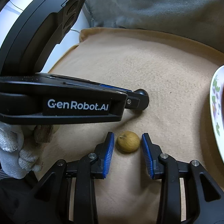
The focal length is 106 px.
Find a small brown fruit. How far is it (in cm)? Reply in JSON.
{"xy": [128, 141], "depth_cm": 11.2}
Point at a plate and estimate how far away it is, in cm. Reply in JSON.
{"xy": [217, 130], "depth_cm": 7.9}
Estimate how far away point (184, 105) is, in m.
0.130
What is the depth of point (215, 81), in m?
0.100
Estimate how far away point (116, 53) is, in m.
0.220
